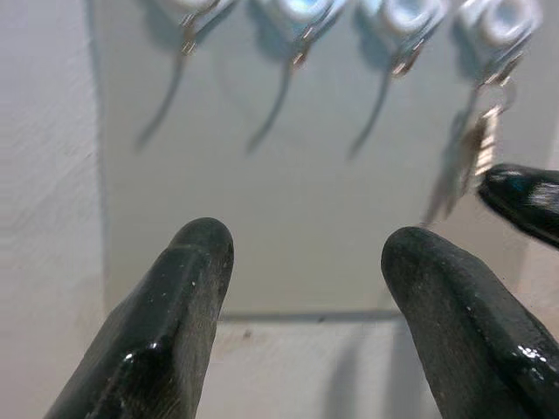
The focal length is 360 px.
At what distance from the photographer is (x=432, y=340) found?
7.6cm

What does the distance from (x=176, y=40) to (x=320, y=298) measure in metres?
0.194

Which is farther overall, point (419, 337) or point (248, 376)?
point (248, 376)

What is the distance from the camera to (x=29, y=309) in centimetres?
22.8

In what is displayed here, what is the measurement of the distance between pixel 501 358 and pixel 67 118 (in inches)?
9.18

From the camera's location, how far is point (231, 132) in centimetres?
22.1

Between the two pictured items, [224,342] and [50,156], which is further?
[224,342]

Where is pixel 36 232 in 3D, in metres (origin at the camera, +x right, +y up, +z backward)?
(-0.154, -0.017, -0.218)

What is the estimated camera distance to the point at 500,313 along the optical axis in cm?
6.1

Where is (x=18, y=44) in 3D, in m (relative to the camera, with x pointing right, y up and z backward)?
(-0.146, 0.089, -0.195)

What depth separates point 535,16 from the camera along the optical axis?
233 millimetres

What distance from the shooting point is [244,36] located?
20.9 cm

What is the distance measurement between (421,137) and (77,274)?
0.245m

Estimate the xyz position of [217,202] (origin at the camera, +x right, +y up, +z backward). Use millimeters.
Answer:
(-43, 1, -230)

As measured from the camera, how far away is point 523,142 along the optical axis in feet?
0.829

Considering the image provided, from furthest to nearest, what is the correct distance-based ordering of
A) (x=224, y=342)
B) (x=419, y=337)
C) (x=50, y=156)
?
(x=224, y=342)
(x=50, y=156)
(x=419, y=337)

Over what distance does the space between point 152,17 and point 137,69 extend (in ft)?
0.099

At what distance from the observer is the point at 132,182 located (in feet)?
0.720

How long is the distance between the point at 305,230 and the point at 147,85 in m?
0.134

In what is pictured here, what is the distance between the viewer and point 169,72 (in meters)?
0.208

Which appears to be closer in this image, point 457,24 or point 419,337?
point 419,337

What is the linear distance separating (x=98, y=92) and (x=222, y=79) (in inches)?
2.85

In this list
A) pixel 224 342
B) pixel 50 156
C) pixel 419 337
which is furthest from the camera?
pixel 224 342
